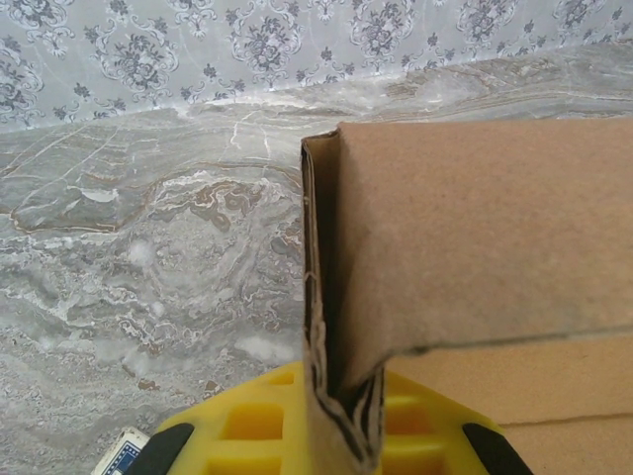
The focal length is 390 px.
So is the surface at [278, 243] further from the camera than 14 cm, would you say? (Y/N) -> Y.
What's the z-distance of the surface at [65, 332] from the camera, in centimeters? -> 22.2 cm.
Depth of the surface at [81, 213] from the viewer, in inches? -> 11.0 in.
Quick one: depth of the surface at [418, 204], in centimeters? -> 7.0 cm.
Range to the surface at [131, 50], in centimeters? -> 33.5 cm.
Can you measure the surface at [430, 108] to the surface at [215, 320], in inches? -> 10.5 in.
